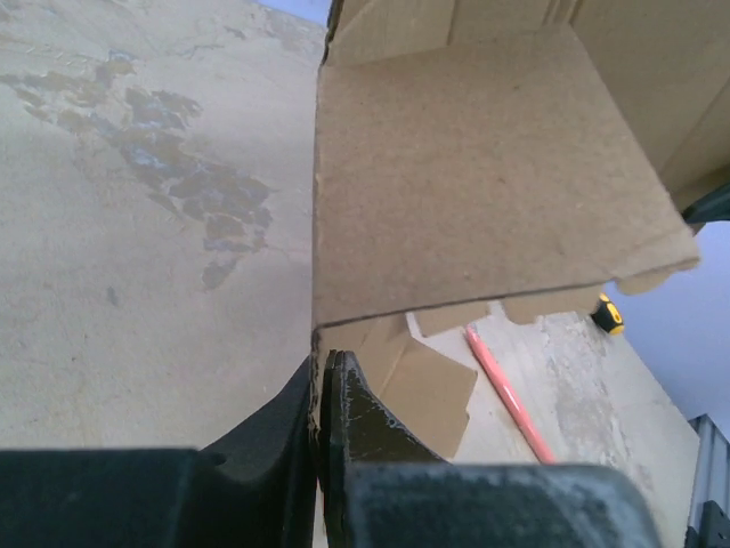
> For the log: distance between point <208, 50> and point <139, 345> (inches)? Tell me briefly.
The segment joining point <208, 50> and point <139, 345> has a length of 11.9 in.
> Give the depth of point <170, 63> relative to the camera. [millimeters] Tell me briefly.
Relative to the camera, point <170, 63> sits at a depth of 383 mm.
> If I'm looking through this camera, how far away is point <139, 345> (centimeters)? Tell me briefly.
The distance between the lens and point <139, 345> is 23.6 cm.
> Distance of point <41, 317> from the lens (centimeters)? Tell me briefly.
The z-distance from the camera to point <41, 317> is 21.4 cm.
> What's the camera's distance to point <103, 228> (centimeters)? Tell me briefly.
From the lens, point <103, 228> is about 26.0 cm away.
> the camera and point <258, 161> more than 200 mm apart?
yes
